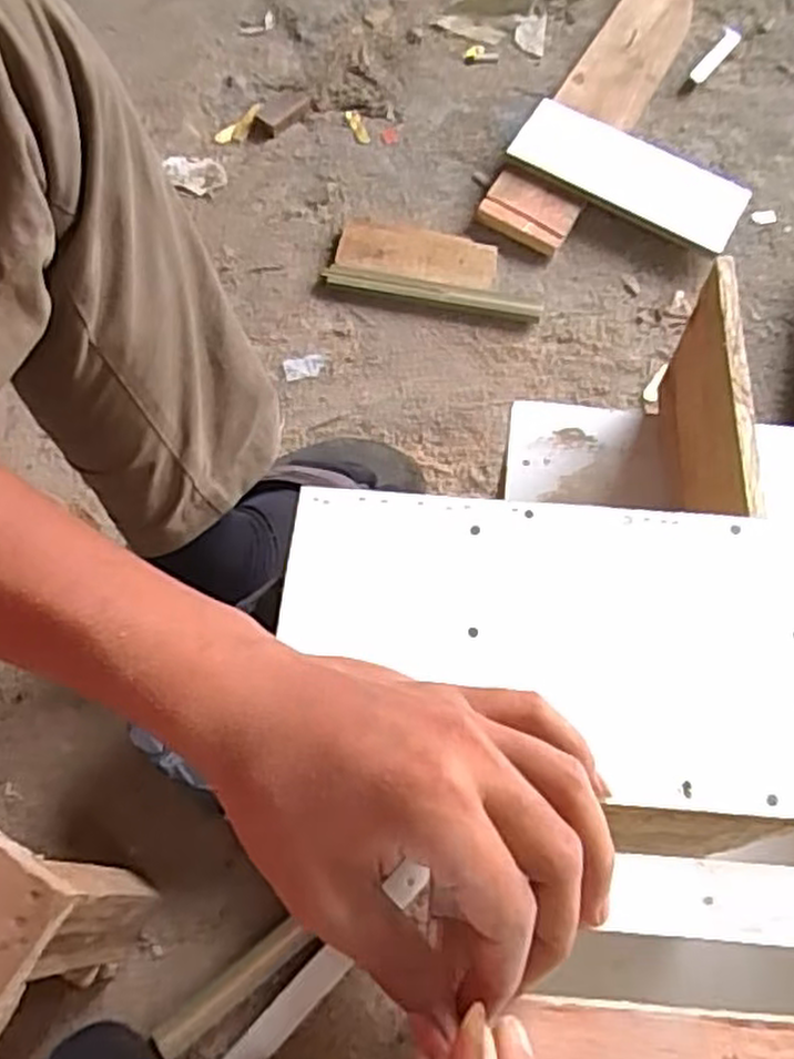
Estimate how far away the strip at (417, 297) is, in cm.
87.2
